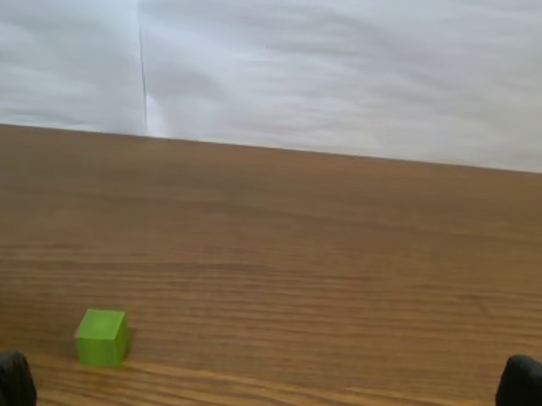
Find the true width of the green cube. [m]

0.033 m

Could you estimate how far the green cube is from the camera, in m?

0.308 m

